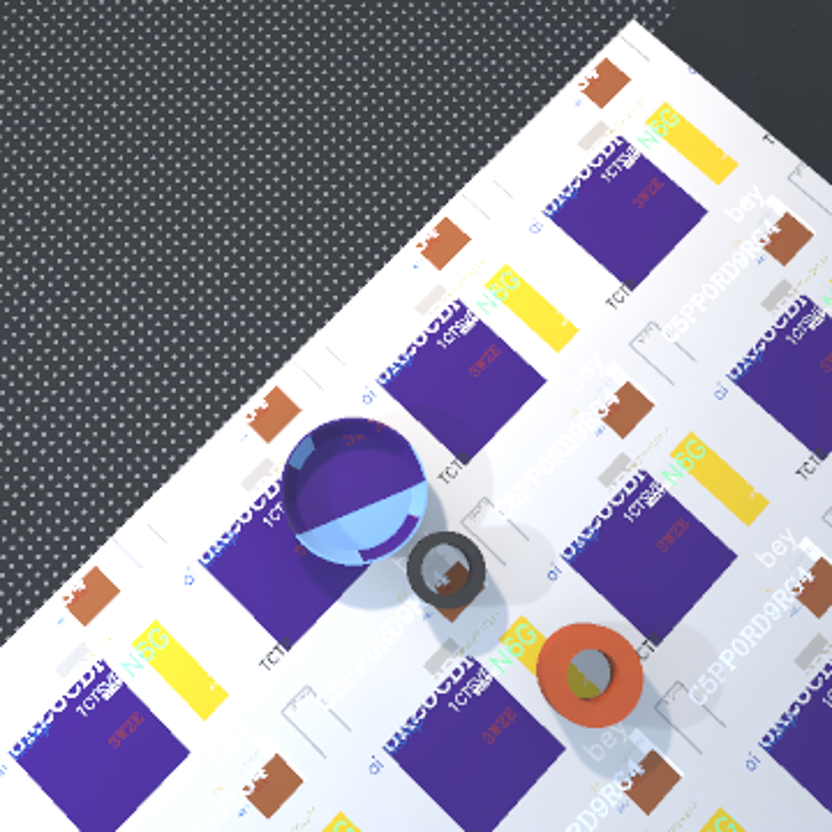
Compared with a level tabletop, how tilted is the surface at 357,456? 0°.
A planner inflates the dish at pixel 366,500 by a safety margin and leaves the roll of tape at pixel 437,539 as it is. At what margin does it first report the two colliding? 0.6 centimetres.
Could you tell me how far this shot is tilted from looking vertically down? 11°.
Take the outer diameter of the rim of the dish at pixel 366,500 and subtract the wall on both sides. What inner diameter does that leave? 9.0 centimetres.
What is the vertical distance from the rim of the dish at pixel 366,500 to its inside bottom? 1.4 centimetres.
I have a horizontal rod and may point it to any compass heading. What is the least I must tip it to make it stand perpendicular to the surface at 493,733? 90°.
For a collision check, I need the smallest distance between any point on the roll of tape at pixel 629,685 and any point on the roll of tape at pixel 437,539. 5.4 centimetres.
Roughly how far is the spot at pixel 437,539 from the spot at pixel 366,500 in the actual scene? 5.3 centimetres.
